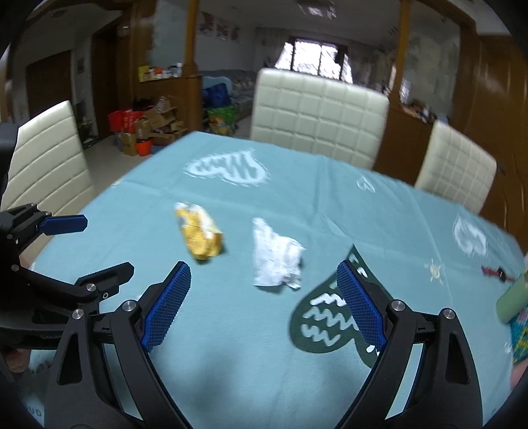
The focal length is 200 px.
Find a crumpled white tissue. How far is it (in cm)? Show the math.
Location: (275, 255)
Endpoints: (253, 251), (302, 254)
Span in pixels = √((302 − 253)² + (254 − 251)²) = 49 px
Physical span ≈ 5.2 cm
Depth = focal length × physical span / span in pixels = 200 × 5.2 / 49 = 21.2 cm
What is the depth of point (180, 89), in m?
1.759
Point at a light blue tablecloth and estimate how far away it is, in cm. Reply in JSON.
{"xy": [231, 330], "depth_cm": 16.7}
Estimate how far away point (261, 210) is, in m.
0.303
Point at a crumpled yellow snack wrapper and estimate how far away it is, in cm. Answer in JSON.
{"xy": [198, 234], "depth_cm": 23.0}
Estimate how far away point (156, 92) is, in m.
1.819
